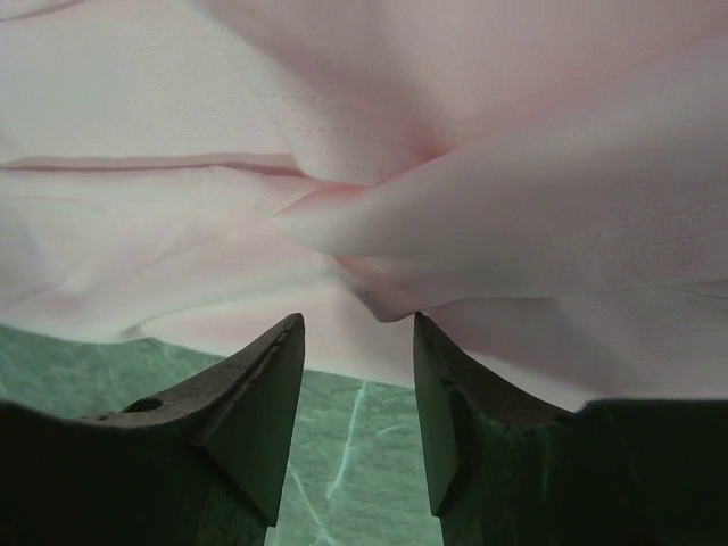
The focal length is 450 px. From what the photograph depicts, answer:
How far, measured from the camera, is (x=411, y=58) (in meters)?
0.114

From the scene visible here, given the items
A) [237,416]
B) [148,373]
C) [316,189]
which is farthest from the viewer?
[148,373]

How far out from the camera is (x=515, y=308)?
0.142 meters

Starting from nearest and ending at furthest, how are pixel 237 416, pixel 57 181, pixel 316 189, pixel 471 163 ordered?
pixel 237 416 → pixel 471 163 → pixel 316 189 → pixel 57 181

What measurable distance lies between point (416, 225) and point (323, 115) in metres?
0.042

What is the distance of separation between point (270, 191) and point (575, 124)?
0.096 meters

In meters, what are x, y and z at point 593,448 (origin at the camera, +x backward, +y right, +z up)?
(-0.034, 0.017, -0.014)

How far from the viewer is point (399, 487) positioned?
0.718 feet

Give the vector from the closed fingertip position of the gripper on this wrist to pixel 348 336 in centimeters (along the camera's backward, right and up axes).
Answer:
(-2.7, -0.4, -0.7)

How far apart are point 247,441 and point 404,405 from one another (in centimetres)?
11.1

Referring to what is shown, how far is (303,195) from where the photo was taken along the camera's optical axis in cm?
15.0

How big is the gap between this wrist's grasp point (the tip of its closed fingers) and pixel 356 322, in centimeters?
2.2

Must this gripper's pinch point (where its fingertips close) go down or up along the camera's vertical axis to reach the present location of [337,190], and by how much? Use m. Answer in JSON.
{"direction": "up", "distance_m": 0.044}

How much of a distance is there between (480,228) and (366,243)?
3.6 cm

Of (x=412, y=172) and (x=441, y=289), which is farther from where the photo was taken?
(x=441, y=289)

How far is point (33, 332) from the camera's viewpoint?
27.1 centimetres

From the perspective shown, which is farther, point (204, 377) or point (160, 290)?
point (160, 290)

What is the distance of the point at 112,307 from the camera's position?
8.65 inches

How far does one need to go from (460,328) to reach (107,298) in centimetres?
17.4

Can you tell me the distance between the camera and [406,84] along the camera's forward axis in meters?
0.118

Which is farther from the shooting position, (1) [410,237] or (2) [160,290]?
(2) [160,290]

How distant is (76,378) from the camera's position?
0.293 metres

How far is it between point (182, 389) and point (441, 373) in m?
0.052

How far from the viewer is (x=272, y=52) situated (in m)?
0.124

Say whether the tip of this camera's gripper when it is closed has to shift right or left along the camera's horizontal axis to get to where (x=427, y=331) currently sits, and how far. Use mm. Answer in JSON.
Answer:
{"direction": "right", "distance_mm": 20}

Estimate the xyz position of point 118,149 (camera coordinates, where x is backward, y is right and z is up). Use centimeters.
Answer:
(-17.0, -9.8, 4.7)

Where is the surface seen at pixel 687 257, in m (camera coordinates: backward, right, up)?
(-0.114, 0.081, 0.003)
